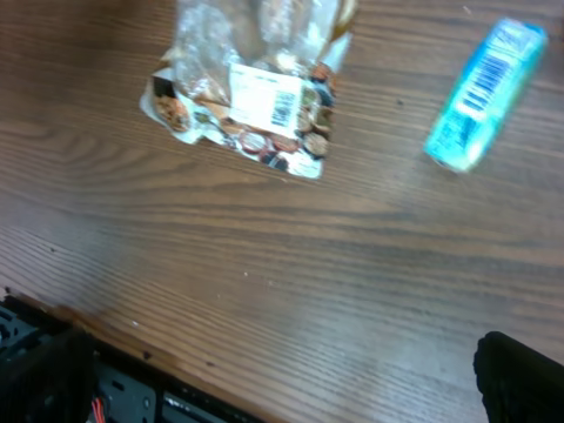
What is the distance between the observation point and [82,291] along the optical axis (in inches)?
16.00

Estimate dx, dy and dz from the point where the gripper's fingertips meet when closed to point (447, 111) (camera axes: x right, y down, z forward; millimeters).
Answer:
(83, -87, 101)

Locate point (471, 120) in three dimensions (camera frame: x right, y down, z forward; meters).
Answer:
(0.097, -0.046, 0.190)

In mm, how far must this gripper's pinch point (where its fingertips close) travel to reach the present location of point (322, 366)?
222

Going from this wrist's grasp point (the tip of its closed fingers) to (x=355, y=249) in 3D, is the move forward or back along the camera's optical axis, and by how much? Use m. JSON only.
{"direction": "forward", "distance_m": 0.181}

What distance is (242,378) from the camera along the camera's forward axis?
0.33 meters

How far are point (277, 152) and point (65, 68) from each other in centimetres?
25.4

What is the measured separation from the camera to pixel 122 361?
373mm

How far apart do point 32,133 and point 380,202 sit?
0.37m

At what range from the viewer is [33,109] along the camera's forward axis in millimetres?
406

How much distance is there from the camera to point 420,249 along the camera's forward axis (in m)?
0.26

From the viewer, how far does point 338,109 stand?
0.27m

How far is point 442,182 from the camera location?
246 millimetres

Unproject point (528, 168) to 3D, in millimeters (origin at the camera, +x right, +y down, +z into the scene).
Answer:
(149, -26, 224)

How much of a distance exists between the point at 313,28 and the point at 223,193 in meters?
0.14

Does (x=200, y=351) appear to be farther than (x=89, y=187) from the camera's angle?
No

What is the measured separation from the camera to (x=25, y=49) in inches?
15.79

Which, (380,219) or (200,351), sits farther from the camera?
(200,351)

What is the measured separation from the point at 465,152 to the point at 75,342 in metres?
0.19

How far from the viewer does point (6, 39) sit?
0.41m

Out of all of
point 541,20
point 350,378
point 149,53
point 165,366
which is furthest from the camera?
point 165,366

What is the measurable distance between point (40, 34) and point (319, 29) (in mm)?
305

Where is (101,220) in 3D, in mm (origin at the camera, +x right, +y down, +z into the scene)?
(-178, 9, 382)

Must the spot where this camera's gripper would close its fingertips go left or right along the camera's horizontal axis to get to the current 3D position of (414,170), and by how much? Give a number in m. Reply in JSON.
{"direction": "right", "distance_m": 0.086}

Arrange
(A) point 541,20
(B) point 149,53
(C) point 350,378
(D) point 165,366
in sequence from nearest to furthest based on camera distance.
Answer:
(A) point 541,20
(C) point 350,378
(B) point 149,53
(D) point 165,366

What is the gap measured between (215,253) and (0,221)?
0.30 meters

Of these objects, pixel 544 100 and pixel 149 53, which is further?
pixel 149 53
